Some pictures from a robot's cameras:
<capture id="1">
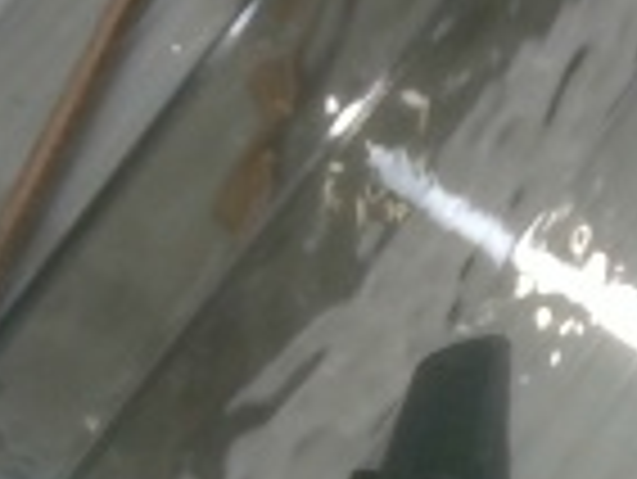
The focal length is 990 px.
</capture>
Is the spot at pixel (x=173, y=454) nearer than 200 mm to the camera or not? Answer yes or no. yes
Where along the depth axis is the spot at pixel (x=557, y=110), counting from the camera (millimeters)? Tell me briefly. The camera is 212 mm from the spot at pixel (x=557, y=110).
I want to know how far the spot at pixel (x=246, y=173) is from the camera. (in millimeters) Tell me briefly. Approximately 194 mm.
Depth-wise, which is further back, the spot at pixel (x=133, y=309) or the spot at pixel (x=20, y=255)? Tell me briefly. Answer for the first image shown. I'd go with the spot at pixel (x=20, y=255).
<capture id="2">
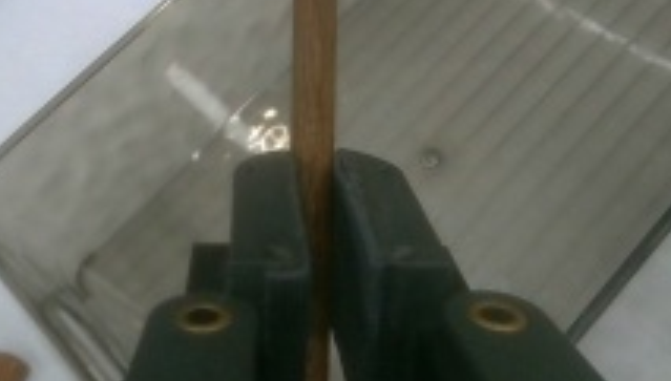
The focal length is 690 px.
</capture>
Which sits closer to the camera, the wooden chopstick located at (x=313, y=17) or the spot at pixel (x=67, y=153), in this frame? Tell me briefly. The wooden chopstick located at (x=313, y=17) is nearer the lens.
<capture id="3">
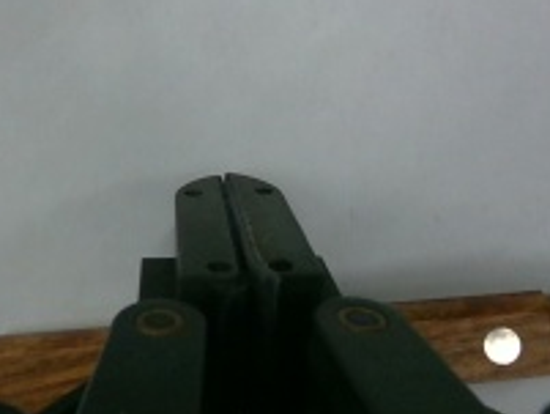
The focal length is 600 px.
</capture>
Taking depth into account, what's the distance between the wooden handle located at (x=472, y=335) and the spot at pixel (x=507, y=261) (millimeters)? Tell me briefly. roughly 23 mm
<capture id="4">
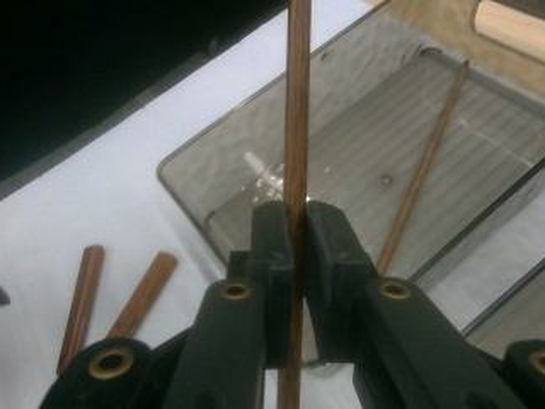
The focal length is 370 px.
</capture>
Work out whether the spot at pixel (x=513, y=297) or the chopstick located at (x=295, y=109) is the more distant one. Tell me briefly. The spot at pixel (x=513, y=297) lies farther out.
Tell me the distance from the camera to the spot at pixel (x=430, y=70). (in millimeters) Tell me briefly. The depth is 320 mm.
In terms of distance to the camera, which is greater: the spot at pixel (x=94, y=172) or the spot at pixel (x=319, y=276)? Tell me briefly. It's the spot at pixel (x=94, y=172).
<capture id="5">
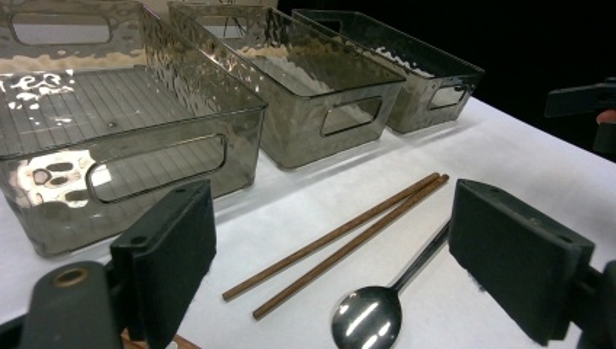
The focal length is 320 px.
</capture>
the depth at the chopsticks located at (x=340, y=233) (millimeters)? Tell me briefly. The chopsticks located at (x=340, y=233) sit about 247 mm away.
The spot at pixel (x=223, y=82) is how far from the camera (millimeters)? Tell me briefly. It's 263 mm away.
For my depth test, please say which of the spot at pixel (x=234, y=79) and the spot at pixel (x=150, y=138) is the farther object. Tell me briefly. The spot at pixel (x=234, y=79), I'd say.
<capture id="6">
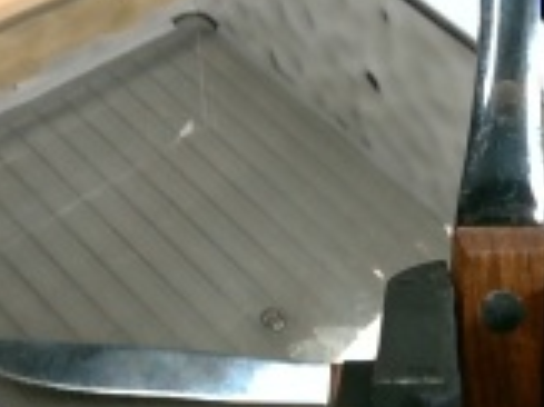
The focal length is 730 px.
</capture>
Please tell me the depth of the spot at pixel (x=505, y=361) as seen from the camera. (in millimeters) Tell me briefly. Depth: 87 mm.
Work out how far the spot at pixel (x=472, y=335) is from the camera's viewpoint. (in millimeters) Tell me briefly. It's about 88 mm away.
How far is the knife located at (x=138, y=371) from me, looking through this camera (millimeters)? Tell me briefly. Somewhere near 227 mm.
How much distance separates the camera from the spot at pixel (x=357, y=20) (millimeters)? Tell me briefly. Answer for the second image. About 292 mm.
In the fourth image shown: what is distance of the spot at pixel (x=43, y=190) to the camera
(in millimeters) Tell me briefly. About 353 mm.
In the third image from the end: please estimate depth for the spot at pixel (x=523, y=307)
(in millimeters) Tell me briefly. The spot at pixel (x=523, y=307) sits about 220 mm away.
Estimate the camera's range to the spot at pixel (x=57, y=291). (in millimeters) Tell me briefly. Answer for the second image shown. It's about 233 mm away.
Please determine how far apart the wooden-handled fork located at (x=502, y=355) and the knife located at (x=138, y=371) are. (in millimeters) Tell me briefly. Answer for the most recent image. The distance is about 158 mm.
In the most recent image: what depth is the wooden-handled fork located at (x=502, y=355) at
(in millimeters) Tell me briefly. 87 mm, roughly.
